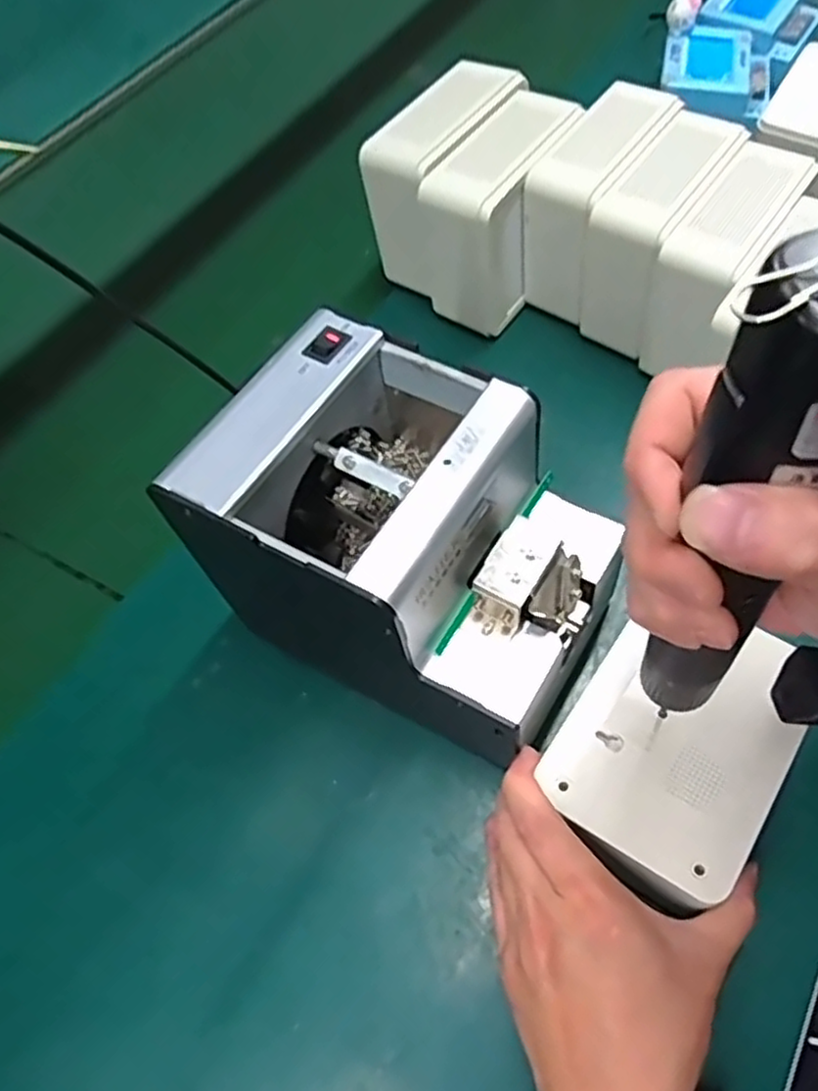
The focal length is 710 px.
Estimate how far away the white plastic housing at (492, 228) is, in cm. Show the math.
Endpoints: (521, 90), (450, 319)
Actual size ≈ 17.8 cm
Size in pixels = √((521 − 450)² + (319 − 90)²) = 240 px
Distance = focal length × actual size / size in pixels = 710 × 17.8 / 240 = 52.7 cm
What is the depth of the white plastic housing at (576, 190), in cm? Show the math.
Endpoints: (633, 84), (528, 305)
Actual size ≈ 18.1 cm
Size in pixels = √((633 − 528)² + (305 − 84)²) = 245 px
Distance = focal length × actual size / size in pixels = 710 × 18.1 / 245 = 52.5 cm
